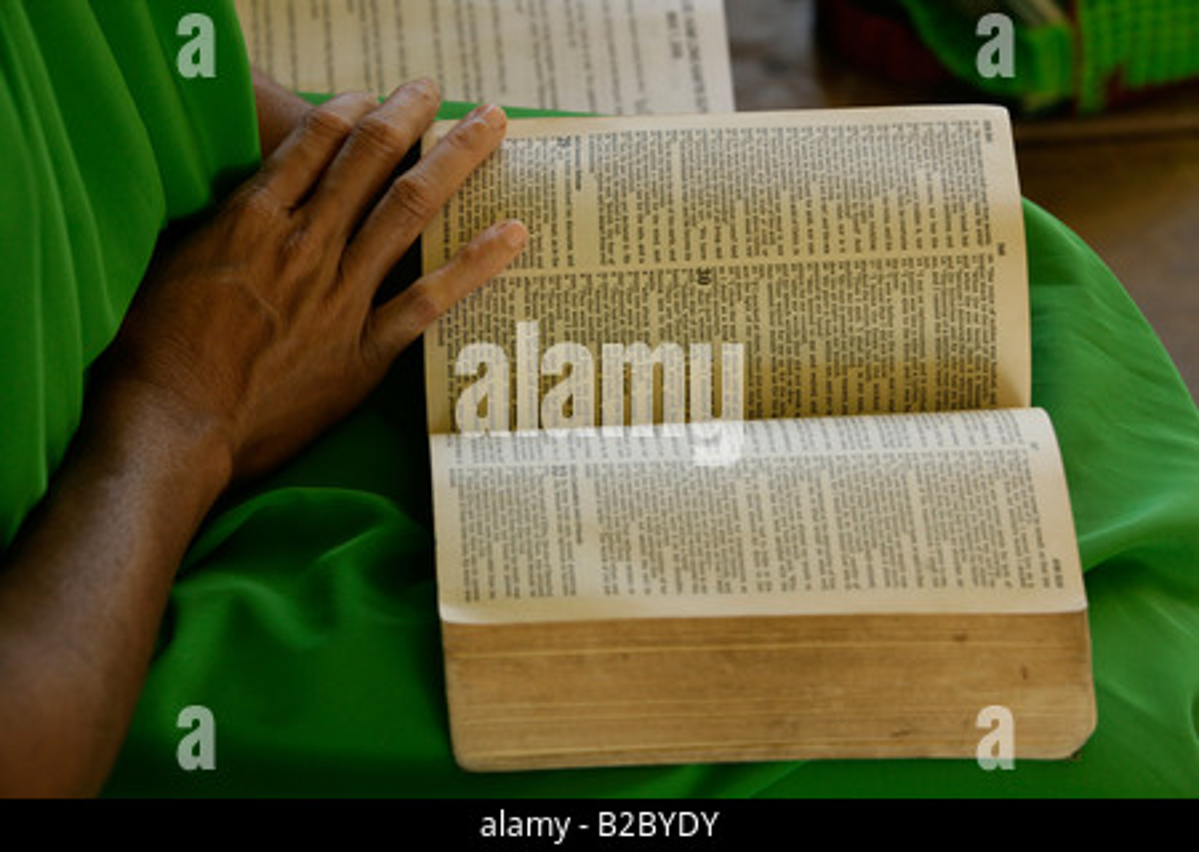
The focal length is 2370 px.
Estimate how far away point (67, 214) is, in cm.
74.4
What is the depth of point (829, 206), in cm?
82.1
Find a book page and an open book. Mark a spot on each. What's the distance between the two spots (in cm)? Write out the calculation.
Book page: pixel (758, 523), depth: about 76.0 cm
Open book: pixel (750, 448), depth: about 78.1 cm
Offset across the image: about 2.4 cm
Depth offset = 78.1 - 76.0 = 2.1 cm
Straight-line distance = sqrt(offset across the image^2 + depth offset^2) = sqrt(2.4^2 + 2.1^2) = 3.2 cm
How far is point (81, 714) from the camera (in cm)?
69.2
